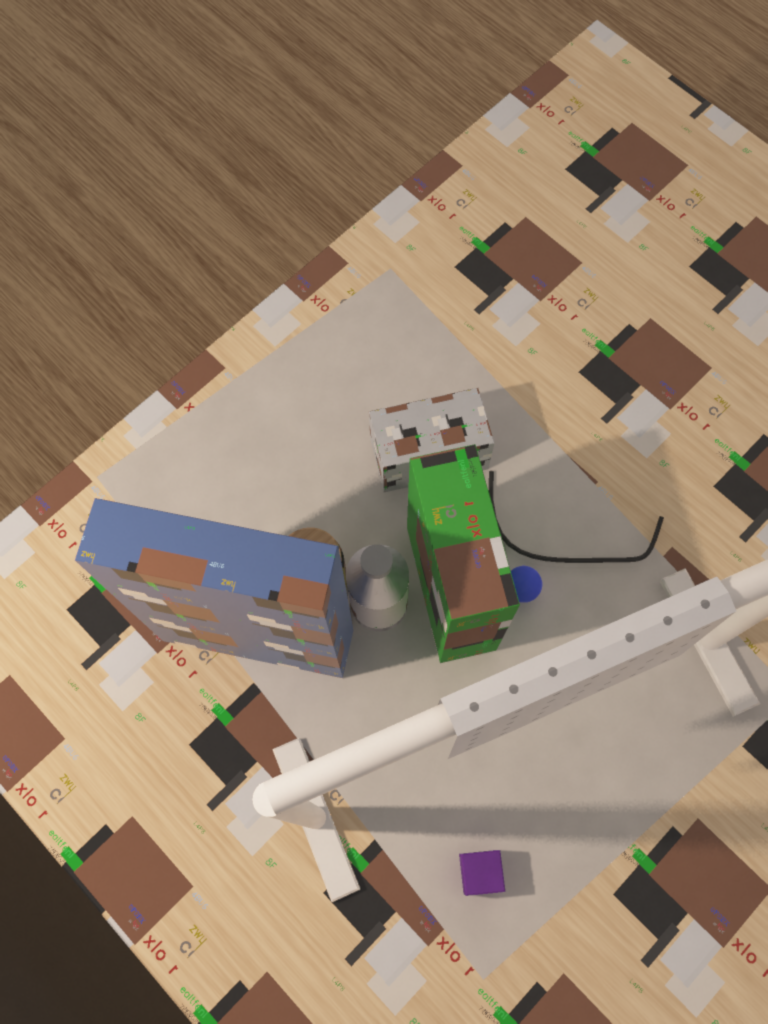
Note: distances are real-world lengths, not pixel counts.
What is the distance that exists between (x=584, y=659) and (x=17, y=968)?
29.19 inches

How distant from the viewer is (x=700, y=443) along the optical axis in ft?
3.729

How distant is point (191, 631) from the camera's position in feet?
3.180

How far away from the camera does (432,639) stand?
1.065m

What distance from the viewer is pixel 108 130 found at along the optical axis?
233.7cm

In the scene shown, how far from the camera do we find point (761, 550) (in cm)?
109.4

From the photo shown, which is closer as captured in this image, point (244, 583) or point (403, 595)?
point (244, 583)

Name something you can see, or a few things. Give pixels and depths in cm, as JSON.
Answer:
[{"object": "box", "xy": [459, 553], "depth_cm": 87.8}]

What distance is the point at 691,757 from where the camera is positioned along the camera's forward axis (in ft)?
3.354

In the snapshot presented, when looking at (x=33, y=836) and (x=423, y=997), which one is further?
(x=33, y=836)

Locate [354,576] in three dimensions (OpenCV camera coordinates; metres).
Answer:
(-0.028, 0.062, 0.949)

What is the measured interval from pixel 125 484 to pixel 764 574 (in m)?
0.723

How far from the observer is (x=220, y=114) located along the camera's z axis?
2349mm

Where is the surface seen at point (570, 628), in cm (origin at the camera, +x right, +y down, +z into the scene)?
(20.2, 12.6, 106.7)

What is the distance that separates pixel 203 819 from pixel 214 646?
0.175 m

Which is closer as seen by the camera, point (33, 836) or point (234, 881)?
point (234, 881)

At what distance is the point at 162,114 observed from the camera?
92.55 inches
